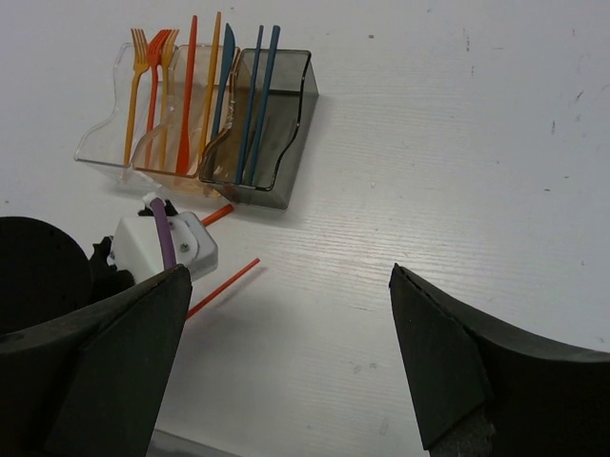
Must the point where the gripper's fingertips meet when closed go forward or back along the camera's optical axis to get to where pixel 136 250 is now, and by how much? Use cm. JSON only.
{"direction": "forward", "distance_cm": 8.7}

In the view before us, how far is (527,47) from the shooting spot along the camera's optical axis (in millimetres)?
394

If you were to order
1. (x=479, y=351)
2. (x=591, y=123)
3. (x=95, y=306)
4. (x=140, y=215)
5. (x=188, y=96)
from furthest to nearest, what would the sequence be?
(x=188, y=96) > (x=591, y=123) > (x=140, y=215) > (x=95, y=306) > (x=479, y=351)

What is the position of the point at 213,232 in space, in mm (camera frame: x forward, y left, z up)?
(416, 103, 2)

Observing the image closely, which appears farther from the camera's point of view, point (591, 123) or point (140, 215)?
point (591, 123)

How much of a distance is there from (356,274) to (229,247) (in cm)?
14.1

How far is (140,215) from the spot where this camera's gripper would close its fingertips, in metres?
0.152

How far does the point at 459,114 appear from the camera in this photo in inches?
15.33

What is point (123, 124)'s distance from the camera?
455 millimetres

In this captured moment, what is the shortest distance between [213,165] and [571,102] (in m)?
0.364

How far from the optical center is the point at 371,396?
0.331 metres

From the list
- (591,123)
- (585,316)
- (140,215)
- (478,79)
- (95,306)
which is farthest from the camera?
(478,79)

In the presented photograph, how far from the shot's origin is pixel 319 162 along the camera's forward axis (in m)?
0.411

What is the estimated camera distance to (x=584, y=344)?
0.305 meters

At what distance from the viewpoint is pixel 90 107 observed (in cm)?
51.9

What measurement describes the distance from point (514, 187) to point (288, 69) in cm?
26.2

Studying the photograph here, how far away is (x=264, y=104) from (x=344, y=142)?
0.096 metres

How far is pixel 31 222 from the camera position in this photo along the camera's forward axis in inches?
7.09

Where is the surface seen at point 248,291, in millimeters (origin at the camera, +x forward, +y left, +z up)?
(386, 59, -59)

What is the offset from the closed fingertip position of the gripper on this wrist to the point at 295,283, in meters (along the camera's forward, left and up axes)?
(0.227, 0.003, -0.033)

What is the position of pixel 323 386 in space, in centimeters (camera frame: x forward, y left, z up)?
(34.2, -1.7, -14.0)

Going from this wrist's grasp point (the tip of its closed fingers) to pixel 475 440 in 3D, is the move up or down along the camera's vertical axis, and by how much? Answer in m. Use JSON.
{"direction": "down", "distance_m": 0.027}

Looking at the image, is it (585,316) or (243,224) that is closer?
(585,316)

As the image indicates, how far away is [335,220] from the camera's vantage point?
38.7cm

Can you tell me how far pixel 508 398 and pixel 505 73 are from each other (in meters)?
0.421

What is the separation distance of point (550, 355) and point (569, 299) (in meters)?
0.317

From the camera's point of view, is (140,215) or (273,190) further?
(273,190)
